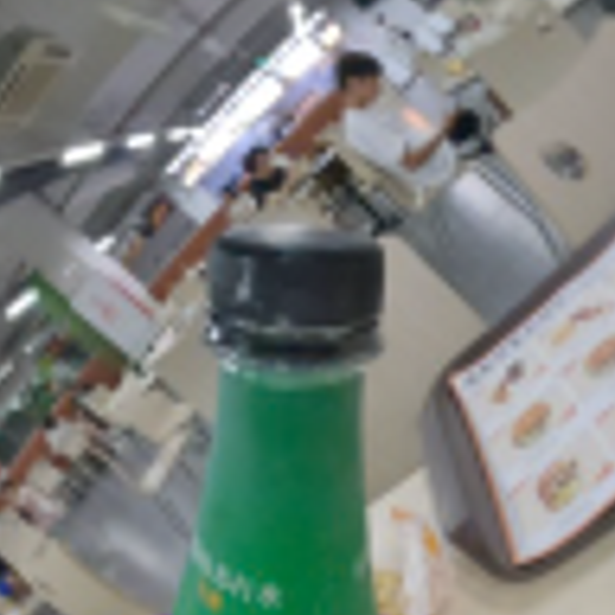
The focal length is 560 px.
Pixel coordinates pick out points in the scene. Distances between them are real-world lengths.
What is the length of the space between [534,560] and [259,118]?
7576 mm

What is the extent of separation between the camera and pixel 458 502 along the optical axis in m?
0.382

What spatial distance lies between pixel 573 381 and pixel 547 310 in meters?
0.116

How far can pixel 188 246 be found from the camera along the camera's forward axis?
714.2 cm

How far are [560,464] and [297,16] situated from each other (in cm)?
797.0

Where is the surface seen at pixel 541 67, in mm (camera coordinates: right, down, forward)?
(696, -750, 1463)

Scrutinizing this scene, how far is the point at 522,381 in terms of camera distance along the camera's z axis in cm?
46.6

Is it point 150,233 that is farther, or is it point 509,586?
point 150,233

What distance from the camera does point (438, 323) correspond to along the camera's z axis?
0.703 m

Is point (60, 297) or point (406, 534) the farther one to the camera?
point (60, 297)

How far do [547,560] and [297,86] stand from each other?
758.8 centimetres

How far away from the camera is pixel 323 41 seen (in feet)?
23.047

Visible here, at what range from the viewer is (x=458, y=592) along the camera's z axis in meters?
0.347

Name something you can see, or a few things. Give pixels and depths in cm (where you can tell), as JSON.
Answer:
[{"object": "table", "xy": [586, 592], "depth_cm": 26.9}, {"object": "green bottle", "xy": [278, 496]}]

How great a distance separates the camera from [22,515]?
4231 millimetres

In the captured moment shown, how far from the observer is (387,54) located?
271.52 inches

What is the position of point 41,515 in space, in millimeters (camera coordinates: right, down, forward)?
(-2425, 1817, 4419)

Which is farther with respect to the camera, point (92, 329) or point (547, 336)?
point (92, 329)
